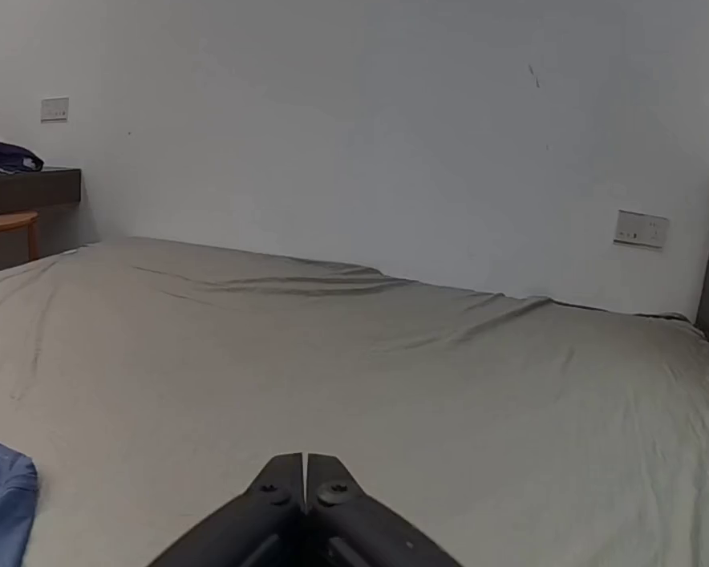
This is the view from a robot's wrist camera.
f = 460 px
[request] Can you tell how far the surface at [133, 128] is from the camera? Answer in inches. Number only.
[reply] 57.9
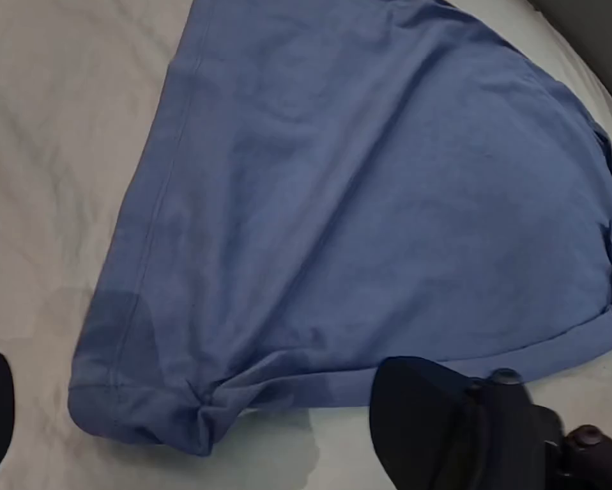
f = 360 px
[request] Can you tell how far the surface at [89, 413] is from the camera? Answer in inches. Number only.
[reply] 4.9
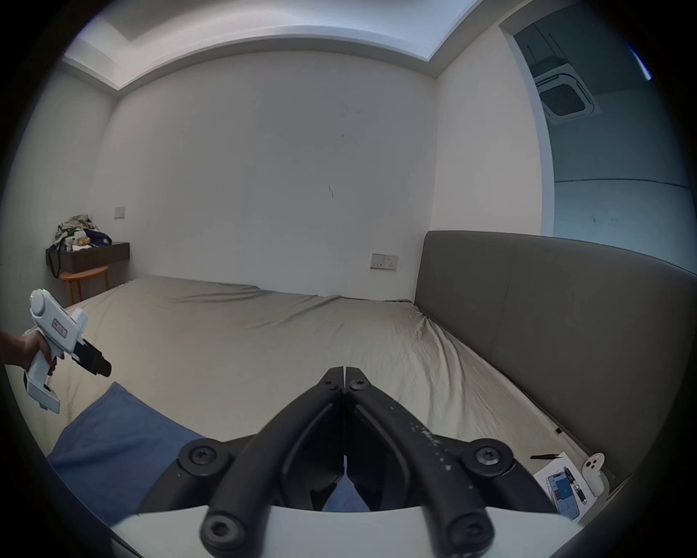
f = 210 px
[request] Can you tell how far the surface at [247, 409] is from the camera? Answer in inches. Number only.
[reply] 14.3
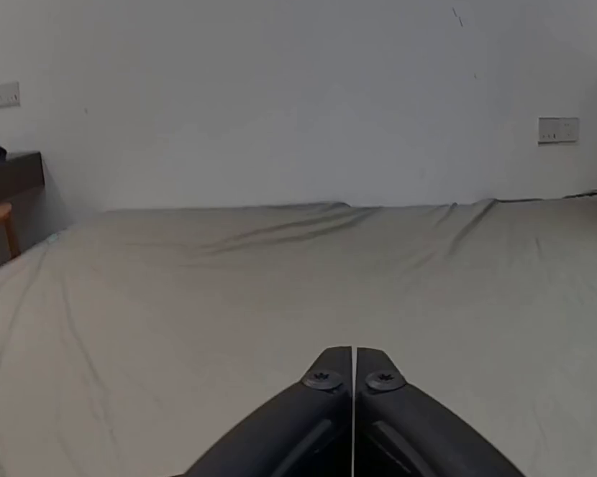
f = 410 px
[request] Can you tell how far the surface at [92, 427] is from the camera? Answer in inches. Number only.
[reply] 19.0
